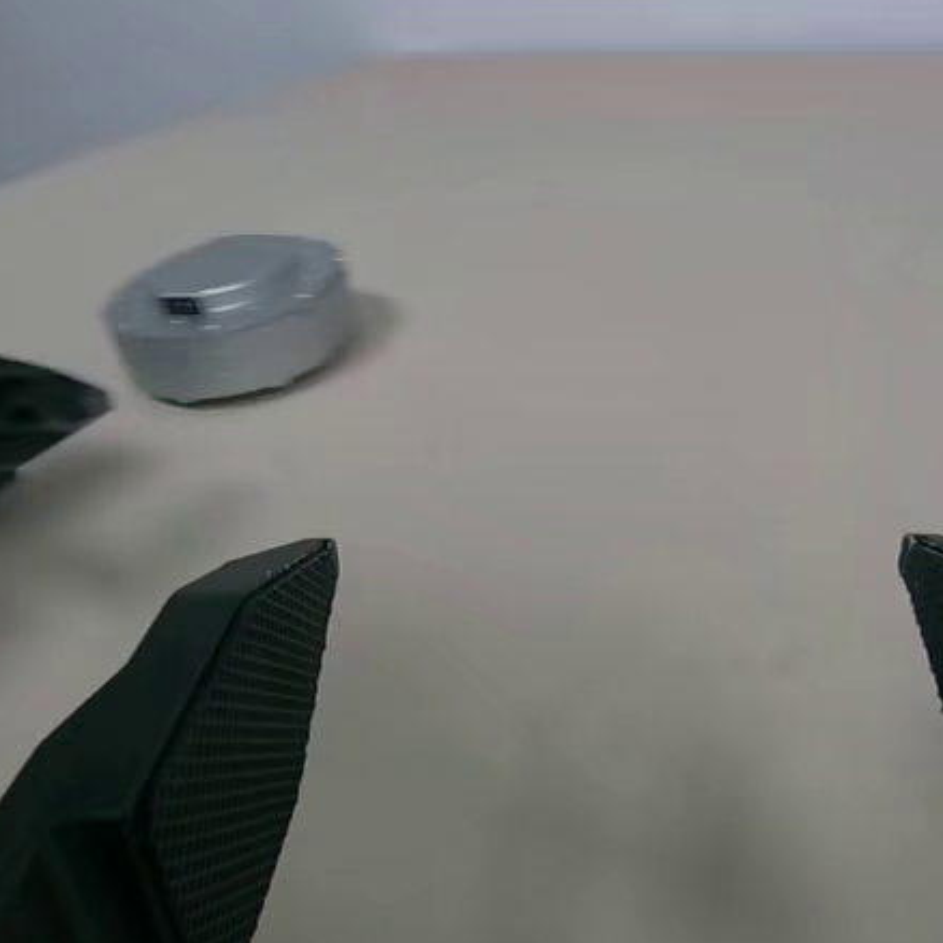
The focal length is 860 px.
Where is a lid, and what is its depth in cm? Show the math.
Location: (233, 317)
Endpoints: (115, 343), (351, 290)
Size in pixels = √((351 - 115)² + (343 - 290)²) = 242 px
Actual size ≈ 8.6 cm
Distance from the camera = focal length × actual size / size in pixels = 860 × 8.6 / 242 = 30.6 cm
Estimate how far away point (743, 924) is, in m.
0.140
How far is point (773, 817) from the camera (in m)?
0.154
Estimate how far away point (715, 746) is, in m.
0.169
